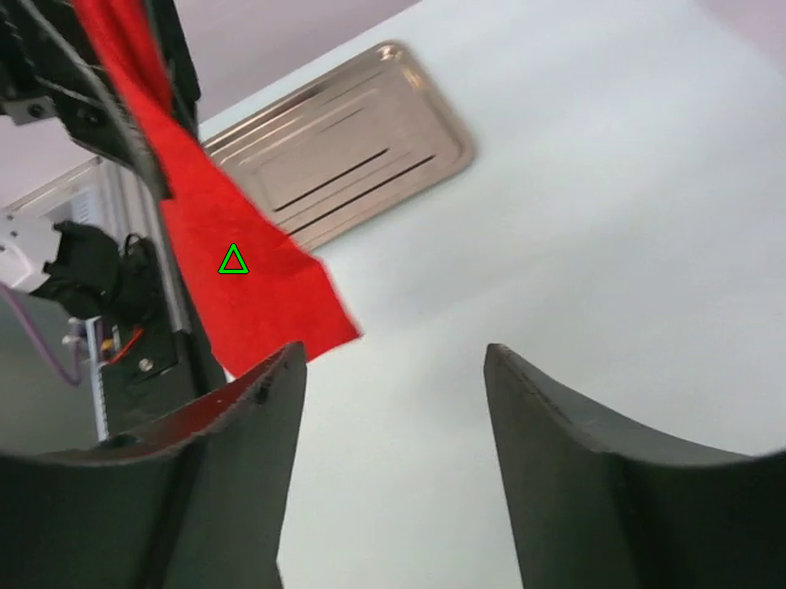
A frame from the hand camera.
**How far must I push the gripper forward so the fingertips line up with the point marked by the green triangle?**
4.4 cm

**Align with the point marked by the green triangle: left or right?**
left

